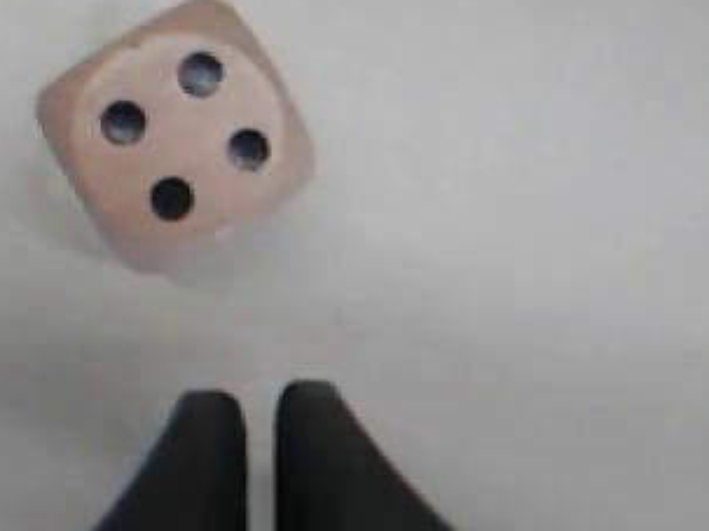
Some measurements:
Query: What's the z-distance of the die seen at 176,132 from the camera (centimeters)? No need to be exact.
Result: 14
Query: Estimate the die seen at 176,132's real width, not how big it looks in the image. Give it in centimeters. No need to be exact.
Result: 3
